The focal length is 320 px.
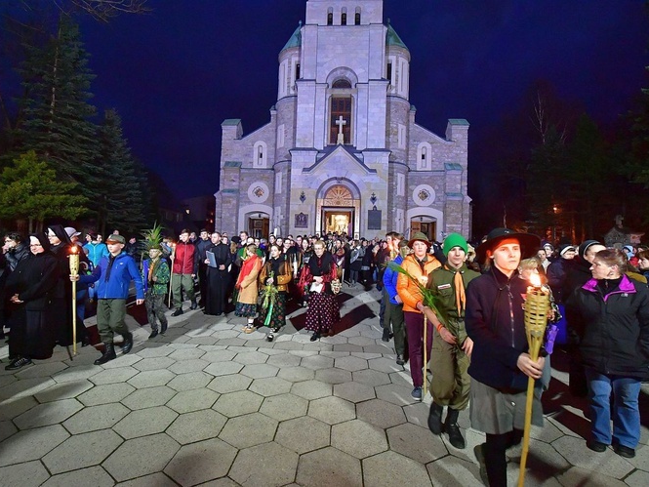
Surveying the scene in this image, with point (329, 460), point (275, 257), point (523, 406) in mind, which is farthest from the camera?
point (275, 257)

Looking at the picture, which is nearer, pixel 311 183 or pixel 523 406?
pixel 523 406

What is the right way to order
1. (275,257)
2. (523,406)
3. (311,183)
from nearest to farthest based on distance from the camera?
1. (523,406)
2. (275,257)
3. (311,183)

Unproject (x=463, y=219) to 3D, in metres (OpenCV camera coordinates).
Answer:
(10.11, -1.80, 23.81)

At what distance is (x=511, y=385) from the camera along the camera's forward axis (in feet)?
7.48

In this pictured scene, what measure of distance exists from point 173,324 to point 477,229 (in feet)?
151

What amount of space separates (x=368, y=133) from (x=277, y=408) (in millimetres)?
21905

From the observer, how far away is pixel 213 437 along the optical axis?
307cm

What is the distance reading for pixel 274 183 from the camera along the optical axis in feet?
82.0

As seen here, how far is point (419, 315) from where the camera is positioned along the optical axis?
4030mm

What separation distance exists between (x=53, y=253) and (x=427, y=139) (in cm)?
2485

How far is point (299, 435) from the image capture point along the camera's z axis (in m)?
3.14

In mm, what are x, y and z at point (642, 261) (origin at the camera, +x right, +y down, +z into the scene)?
(5081, 277, 5247)

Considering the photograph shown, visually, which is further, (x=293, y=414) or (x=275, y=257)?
(x=275, y=257)

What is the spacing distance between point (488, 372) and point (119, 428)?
342 cm

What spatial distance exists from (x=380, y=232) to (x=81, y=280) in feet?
57.4

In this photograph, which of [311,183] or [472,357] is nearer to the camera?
[472,357]

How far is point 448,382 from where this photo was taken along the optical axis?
311cm

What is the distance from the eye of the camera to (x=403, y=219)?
23.9m

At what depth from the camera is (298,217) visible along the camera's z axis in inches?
859

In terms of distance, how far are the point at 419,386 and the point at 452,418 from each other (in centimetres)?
86

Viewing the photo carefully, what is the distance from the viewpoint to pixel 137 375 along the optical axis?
14.5 ft

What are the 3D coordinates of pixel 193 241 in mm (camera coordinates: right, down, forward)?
(-3911, -65, 9592)
